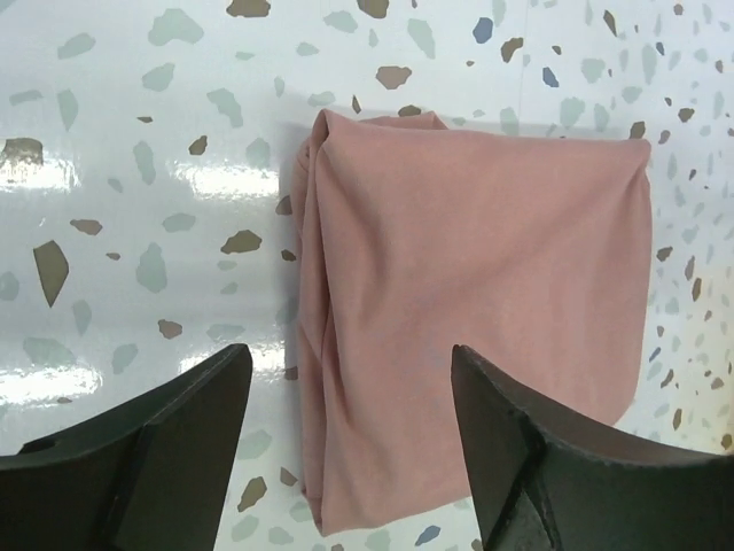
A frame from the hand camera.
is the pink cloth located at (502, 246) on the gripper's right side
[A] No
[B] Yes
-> B
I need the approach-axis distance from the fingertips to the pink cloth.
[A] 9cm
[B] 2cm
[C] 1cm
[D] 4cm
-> A
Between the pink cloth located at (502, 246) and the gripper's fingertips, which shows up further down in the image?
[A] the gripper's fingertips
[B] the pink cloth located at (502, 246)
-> A
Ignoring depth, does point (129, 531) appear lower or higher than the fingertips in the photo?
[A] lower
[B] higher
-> A
